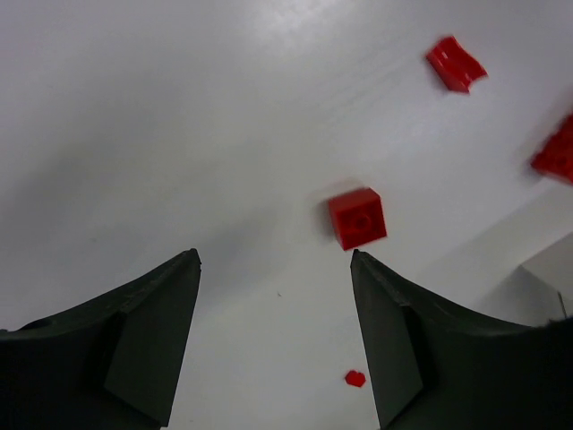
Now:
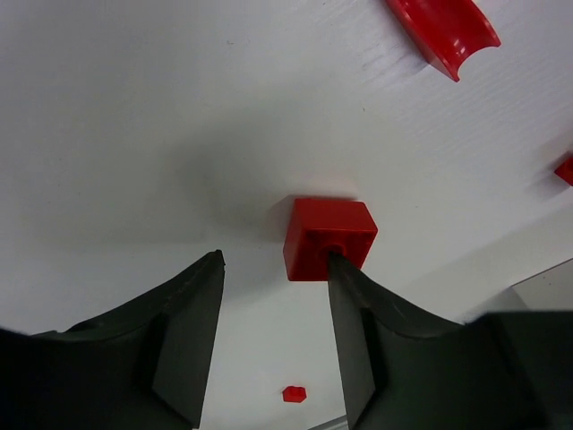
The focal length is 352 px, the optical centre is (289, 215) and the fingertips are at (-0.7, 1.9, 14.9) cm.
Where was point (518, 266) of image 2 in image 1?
[523, 245]
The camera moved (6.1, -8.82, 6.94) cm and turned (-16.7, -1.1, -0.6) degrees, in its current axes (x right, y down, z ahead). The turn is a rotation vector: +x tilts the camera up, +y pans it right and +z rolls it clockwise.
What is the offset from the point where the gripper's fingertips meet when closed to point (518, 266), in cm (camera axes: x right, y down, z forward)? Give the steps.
Same point in image 1: (523, 245)
Lens distortion: small
Corrected for the turn = (523, 245) rotated by (16.7, 1.1, 0.6) degrees = (537, 144)
Parallax in y = 144 - 266 = -122 px
Pixels from centre = 144 - 215 = -71 px
Depth = (focal length · move down - pixels from centre · move ahead) / parallax = (352 · (-8.82) - (-71) · 6.94) / (-122) = (-3104.64 - (-492.74)) / (-122) = -2611.9 / (-122) = 21.4 cm
Right of the camera ≈ 14.1 cm
Down from the camera ≈ 3.1 cm
From the fingertips = (right, down, depth) - fingertips = (14.1, 3.1, 21.4) - (-0.7, 1.9, 14.9) = (14.8, 1.2, 6.5) cm
Between the fingers? no
